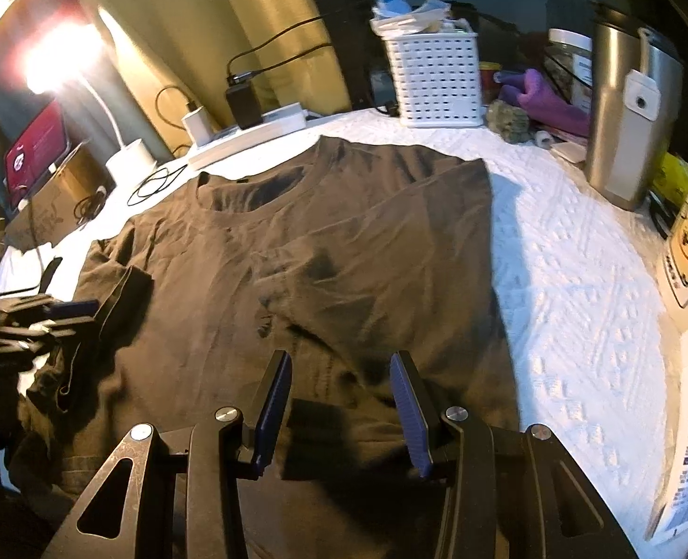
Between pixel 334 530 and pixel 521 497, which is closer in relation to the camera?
pixel 521 497

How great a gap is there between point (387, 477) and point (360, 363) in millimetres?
55

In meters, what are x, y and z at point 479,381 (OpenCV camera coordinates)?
(0.060, 0.045, 0.113)

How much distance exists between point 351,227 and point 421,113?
191mm

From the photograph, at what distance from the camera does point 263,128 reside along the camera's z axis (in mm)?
359

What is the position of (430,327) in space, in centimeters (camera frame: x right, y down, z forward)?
(4.2, 2.3, 13.6)

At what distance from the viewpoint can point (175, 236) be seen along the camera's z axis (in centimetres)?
25.5

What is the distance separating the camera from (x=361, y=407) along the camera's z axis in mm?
124

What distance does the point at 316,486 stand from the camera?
0.103m

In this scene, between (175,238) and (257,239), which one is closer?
(257,239)

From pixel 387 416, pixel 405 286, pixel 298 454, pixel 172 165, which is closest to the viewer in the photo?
pixel 298 454

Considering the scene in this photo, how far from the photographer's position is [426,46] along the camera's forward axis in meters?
0.213

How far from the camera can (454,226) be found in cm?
16.7

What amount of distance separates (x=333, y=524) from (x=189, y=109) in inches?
20.17

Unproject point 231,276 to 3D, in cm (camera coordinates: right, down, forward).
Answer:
(-8.0, -0.2, 19.7)

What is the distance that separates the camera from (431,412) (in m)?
0.073

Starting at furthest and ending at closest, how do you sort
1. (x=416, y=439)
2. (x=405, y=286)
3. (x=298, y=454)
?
(x=405, y=286) > (x=298, y=454) > (x=416, y=439)

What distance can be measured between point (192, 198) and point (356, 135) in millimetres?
205

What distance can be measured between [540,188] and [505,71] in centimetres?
23.0

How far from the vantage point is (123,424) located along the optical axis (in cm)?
13.9

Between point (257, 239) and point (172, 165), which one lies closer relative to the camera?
point (257, 239)

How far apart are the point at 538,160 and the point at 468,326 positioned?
0.204 m

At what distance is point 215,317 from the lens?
0.583ft
